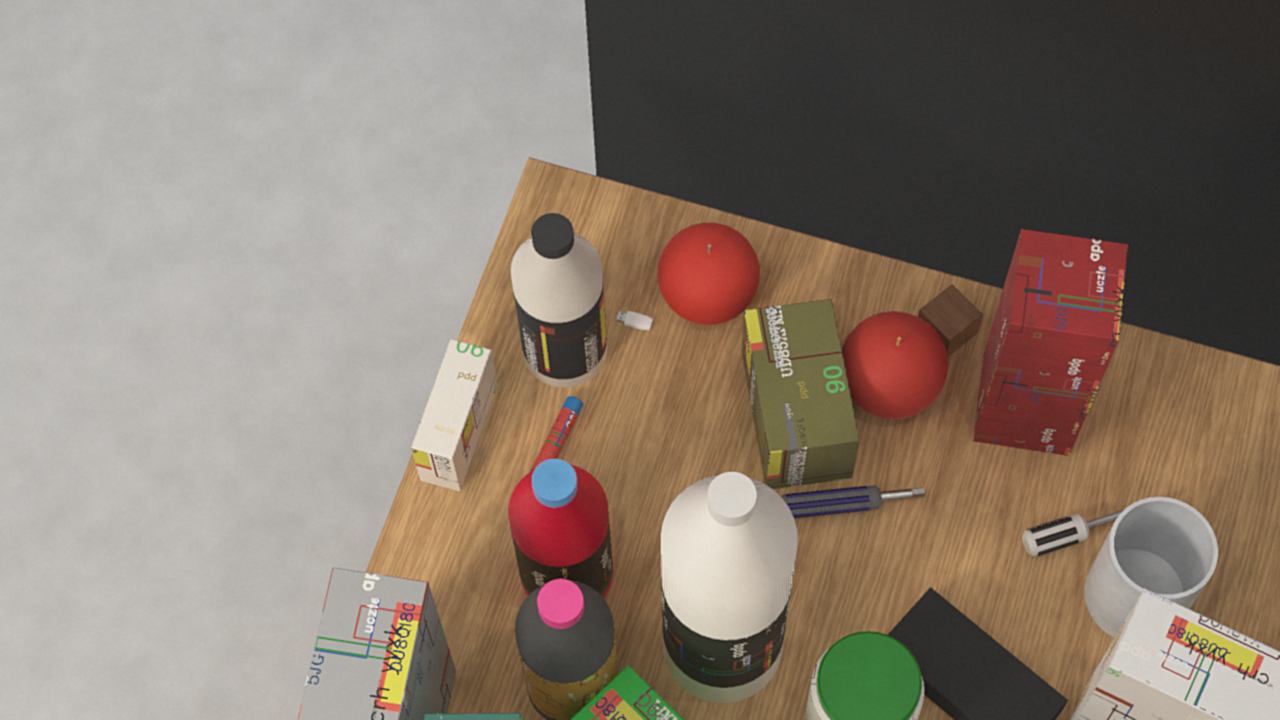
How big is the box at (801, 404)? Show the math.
Actual span ≈ 13.5 cm
Edges: (784, 305), (815, 482)
Apparent span = √((815 - 784)² + (482 - 305)²) = 180 px
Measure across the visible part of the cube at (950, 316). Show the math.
Actual span ≈ 4.1 cm
Edges: (935, 298), (968, 339)
Apparent span = √((968 - 935)² + (339 - 298)²) = 53 px
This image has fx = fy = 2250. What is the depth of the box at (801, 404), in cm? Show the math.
Distance from the camera = focal length · actual span / apparent span = 2250 · 13.5 / 180 = 168.8 cm
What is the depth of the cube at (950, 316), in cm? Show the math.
Distance from the camera = focal length · actual span / apparent span = 2250 · 4.1 / 53 = 174.1 cm
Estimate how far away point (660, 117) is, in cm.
205.7
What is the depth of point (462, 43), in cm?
263.0
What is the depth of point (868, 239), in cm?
213.9
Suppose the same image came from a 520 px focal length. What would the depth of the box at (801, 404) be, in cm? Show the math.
Distance from the camera = focal length · actual span / apparent span = 520 · 13.5 / 180 = 39.0 cm
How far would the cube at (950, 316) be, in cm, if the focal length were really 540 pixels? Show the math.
Distance from the camera = focal length · actual span / apparent span = 540 · 4.1 / 53 = 41.8 cm
